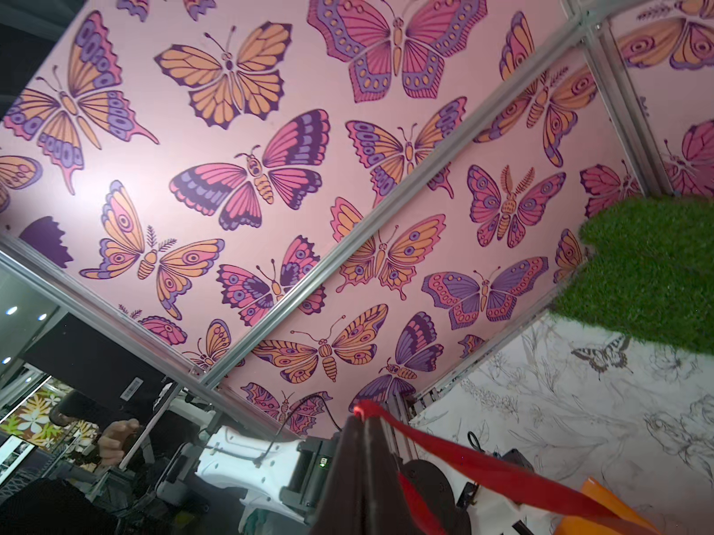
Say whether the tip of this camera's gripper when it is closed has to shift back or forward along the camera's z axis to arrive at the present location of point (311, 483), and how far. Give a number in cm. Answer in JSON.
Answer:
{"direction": "forward", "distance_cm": 23.0}

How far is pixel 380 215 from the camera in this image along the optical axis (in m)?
0.591

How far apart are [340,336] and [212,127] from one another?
480 mm

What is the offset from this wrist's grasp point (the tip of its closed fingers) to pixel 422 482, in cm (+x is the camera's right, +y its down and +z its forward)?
(5.8, 13.4, 18.1)

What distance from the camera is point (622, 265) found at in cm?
57.3

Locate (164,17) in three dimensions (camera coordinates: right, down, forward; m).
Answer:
(-0.307, -0.374, 0.476)

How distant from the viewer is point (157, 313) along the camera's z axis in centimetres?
65.6

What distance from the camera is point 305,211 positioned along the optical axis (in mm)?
603

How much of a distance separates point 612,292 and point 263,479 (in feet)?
2.121

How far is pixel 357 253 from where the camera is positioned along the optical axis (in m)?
0.643

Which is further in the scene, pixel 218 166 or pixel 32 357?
pixel 32 357

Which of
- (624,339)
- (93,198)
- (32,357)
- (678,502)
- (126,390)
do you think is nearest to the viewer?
(678,502)

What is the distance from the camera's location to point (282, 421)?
800mm

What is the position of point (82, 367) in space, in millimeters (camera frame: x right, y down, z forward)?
(-642, 217, 714)

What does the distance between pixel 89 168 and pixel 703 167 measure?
111.2 centimetres

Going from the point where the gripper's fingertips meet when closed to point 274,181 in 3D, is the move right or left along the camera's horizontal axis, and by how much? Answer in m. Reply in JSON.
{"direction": "left", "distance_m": 0.161}

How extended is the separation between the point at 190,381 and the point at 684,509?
837mm

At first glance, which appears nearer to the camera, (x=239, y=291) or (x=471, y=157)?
(x=471, y=157)

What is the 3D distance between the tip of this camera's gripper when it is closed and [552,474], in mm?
535

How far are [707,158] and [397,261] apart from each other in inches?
22.54

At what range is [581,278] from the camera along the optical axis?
618mm

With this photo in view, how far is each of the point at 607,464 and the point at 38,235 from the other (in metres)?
1.020

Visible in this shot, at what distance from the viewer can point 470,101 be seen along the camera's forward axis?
21.77 inches

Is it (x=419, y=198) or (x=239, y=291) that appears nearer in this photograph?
(x=419, y=198)

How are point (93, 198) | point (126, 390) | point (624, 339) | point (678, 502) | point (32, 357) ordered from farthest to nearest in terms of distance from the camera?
point (126, 390)
point (32, 357)
point (93, 198)
point (624, 339)
point (678, 502)

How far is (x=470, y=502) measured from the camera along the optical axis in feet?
1.094

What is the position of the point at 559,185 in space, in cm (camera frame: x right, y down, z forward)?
(43.1, -16.3, 62.9)
